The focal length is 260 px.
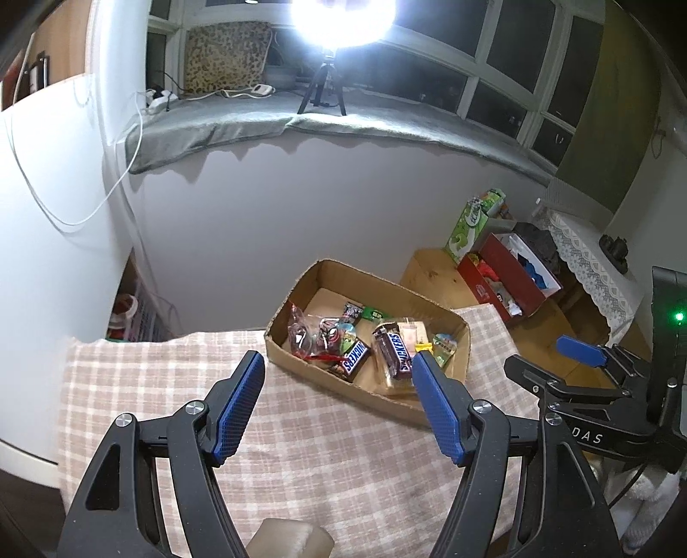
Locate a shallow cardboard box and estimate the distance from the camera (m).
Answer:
(378, 286), 0.405 m

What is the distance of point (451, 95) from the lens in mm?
1188

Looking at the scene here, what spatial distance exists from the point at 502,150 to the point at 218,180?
1.10 metres

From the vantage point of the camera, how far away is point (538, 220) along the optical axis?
982mm

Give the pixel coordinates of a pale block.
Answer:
(292,537)

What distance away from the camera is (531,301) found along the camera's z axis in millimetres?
693

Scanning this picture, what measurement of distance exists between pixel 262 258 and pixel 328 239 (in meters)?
0.21

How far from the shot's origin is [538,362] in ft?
2.33

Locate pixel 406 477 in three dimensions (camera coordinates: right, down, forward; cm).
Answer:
(8.7, 24.5, 26.4)

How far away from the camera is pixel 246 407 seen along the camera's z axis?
92 mm

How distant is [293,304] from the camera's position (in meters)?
0.35

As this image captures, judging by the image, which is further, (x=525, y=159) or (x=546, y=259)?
(x=525, y=159)

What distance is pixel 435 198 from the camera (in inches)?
31.40

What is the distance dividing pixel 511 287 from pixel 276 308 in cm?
87.6

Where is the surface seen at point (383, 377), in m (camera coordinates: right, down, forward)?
(0.058, 0.120, 0.326)

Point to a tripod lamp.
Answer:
(318, 88)

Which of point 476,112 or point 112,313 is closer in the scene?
point 112,313

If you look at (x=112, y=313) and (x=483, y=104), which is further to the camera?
(x=483, y=104)

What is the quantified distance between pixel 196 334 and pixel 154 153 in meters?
0.45

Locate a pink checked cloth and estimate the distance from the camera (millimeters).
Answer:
(318, 455), 274 millimeters

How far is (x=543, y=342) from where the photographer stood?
0.77 metres
